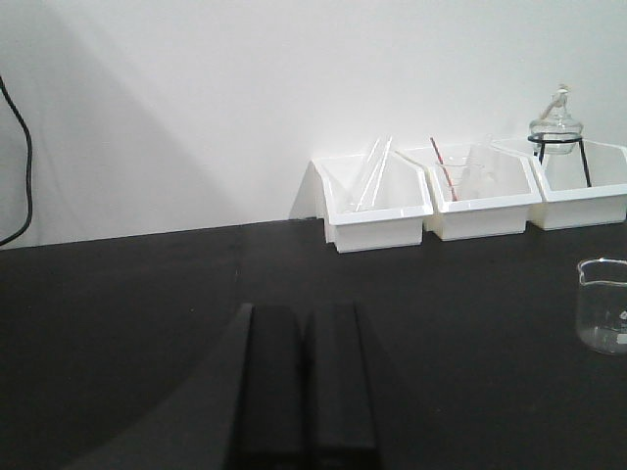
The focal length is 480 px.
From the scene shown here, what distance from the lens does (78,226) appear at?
34.72 inches

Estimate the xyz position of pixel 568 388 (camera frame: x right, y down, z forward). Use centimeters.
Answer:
(21.6, 14.2, 39.5)

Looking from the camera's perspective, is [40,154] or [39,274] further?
[40,154]

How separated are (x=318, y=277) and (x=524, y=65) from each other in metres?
0.57

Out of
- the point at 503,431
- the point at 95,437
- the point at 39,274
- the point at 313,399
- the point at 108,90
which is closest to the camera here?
the point at 313,399

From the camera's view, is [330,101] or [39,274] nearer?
[39,274]

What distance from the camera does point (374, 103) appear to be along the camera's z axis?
0.87m

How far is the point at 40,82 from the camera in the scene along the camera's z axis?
81.1 centimetres

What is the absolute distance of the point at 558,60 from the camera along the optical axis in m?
0.88

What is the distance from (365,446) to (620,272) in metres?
0.47

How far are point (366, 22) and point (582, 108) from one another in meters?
0.44

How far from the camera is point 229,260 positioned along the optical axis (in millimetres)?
725

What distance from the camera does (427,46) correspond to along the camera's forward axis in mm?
851

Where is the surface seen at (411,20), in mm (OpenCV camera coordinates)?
(188, -333, 835)

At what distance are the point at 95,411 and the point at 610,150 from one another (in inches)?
31.16

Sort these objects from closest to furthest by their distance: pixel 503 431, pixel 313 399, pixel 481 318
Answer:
pixel 313 399 → pixel 503 431 → pixel 481 318

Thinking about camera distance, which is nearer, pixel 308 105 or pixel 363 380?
pixel 363 380

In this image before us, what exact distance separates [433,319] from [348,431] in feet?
1.53

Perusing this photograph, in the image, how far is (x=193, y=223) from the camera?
2.961 feet

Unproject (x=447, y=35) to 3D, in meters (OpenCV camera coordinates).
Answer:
(0.252, -0.310, 0.848)

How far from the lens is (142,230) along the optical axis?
89.6cm

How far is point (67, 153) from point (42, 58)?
6.23 inches

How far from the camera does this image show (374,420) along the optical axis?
0.245 ft
